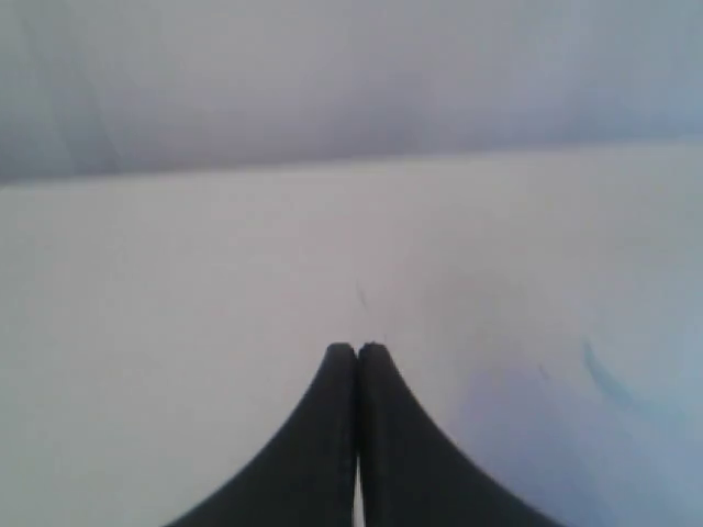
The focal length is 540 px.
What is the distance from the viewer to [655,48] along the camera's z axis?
0.718 metres

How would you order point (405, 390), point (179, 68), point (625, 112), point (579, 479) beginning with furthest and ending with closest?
point (625, 112) > point (179, 68) > point (579, 479) > point (405, 390)

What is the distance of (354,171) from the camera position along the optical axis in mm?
650

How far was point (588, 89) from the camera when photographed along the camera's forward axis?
2.454 feet

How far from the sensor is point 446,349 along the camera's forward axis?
1.450 ft

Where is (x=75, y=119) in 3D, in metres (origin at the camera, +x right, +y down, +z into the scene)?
(-0.337, -0.148, 0.671)

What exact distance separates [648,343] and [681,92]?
0.492 m

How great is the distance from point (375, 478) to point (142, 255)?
50.1 cm

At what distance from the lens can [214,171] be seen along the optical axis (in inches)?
25.56

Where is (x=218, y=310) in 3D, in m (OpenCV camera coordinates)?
(-0.115, 0.062, 0.474)

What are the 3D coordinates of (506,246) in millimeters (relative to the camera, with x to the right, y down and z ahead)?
(158, 7, 543)

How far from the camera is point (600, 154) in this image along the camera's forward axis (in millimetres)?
683

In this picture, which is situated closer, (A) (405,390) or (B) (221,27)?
(A) (405,390)

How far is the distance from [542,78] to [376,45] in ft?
0.768

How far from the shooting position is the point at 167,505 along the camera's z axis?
1.133 feet

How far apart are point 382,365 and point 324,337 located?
0.350m

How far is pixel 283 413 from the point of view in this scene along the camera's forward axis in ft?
1.296

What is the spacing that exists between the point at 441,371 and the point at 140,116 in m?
0.495

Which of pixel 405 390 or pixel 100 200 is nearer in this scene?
pixel 405 390

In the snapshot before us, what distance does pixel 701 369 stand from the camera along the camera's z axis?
1.399 ft

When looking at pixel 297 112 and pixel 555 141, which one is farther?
pixel 555 141

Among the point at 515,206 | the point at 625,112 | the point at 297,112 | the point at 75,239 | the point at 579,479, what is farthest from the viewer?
the point at 625,112

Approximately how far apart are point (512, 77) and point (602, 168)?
17.0 cm
